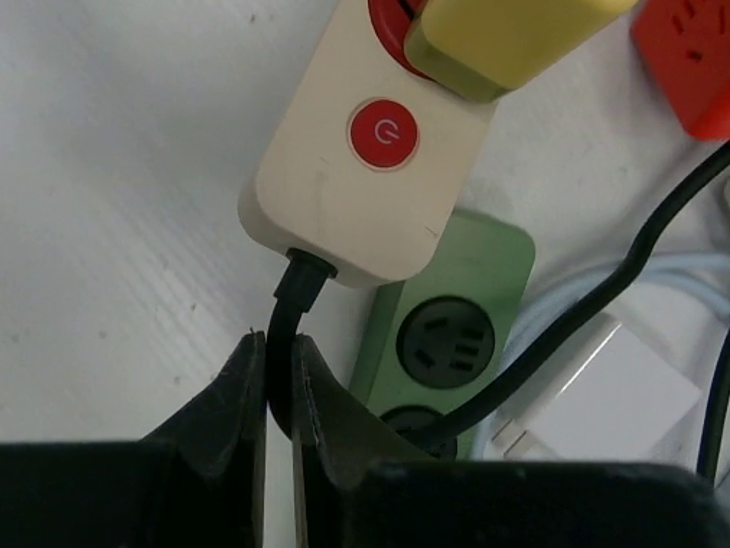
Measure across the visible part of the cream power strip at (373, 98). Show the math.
Real size ≈ 4.3 cm
Endpoints: (310, 66), (477, 152)
Size in pixels = sqrt((477 - 310)^2 + (152 - 66)^2) = 188 px
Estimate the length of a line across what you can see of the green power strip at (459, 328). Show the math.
Real size ≈ 5.1 cm
Endpoints: (376, 300), (504, 344)
Size in pixels = sqrt((504 - 376)^2 + (344 - 300)^2) = 135 px
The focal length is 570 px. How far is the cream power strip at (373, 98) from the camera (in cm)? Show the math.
Depth = focal length * real size / size in pixels = 570 * 4.3 / 188 = 13.0 cm
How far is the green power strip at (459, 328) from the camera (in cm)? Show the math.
Depth = focal length * real size / size in pixels = 570 * 5.1 / 135 = 21.5 cm
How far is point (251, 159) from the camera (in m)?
0.22
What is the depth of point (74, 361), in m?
0.24
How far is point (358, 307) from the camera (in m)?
0.24
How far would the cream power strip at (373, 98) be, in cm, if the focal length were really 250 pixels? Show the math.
Depth = focal length * real size / size in pixels = 250 * 4.3 / 188 = 5.7 cm
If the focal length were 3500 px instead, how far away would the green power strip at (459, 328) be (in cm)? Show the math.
Depth = focal length * real size / size in pixels = 3500 * 5.1 / 135 = 132.2 cm
